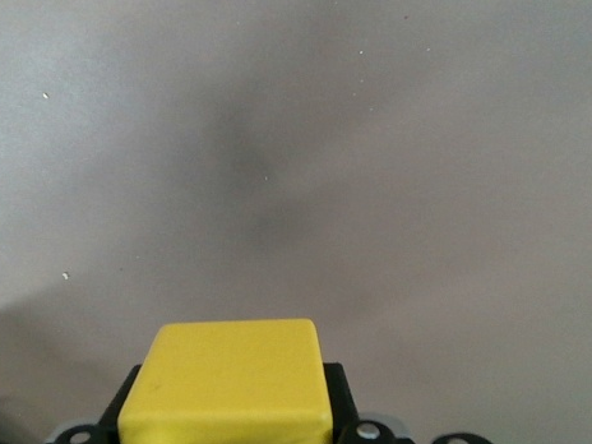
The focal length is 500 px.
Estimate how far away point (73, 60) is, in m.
0.306
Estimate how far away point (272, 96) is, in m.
0.300
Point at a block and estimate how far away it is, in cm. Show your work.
Pixel: (227, 407)
Edge pixels: (120, 414), (331, 414)
Size in the image = 331 − 120 = 211 px
Physical size ≈ 5.2 cm
Depth = focal length × physical size ÷ size in the image = 500 × 5.2 ÷ 211 = 12.3 cm
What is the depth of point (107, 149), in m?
0.336
